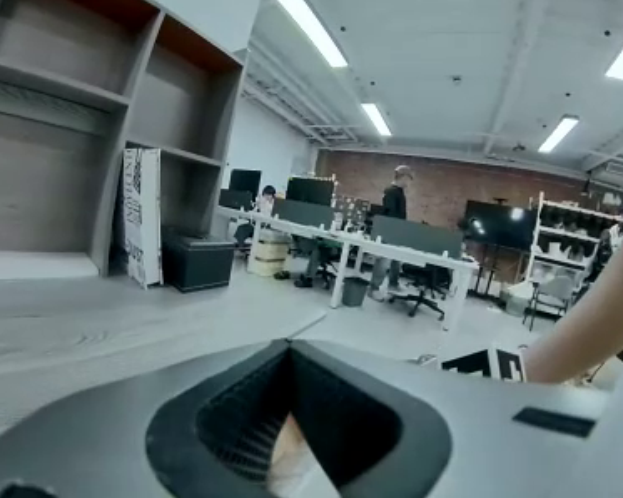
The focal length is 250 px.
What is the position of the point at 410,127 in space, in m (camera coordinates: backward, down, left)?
(-4.287, -2.227, -1.908)

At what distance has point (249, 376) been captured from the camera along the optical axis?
8.6 cm

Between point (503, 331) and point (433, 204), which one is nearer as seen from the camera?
point (503, 331)

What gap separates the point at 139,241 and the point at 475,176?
5.325 meters

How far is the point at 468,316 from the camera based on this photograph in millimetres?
3119

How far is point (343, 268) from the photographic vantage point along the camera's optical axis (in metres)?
2.672

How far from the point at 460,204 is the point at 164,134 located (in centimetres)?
505.2

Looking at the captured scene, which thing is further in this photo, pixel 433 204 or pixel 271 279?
pixel 433 204

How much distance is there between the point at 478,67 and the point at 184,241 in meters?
3.438

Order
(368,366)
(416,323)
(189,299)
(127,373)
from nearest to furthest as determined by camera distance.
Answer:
1. (368,366)
2. (127,373)
3. (189,299)
4. (416,323)

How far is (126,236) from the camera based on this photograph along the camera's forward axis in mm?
406

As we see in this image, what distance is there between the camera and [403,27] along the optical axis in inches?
73.69

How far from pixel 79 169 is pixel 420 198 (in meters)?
5.122

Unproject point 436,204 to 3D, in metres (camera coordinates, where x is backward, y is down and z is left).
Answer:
(-4.598, -0.800, -2.426)

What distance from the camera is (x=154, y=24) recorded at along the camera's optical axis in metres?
0.310

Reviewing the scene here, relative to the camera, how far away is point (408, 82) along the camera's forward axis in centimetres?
287.2

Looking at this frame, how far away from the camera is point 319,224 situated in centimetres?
273.8

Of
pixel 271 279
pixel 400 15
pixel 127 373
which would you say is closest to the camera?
pixel 127 373

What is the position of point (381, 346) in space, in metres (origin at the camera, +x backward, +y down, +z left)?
(-2.060, 0.819, -0.586)

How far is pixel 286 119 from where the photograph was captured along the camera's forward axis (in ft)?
15.094

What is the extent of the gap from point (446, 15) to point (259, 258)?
134.38 inches

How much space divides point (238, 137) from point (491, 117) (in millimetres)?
4163
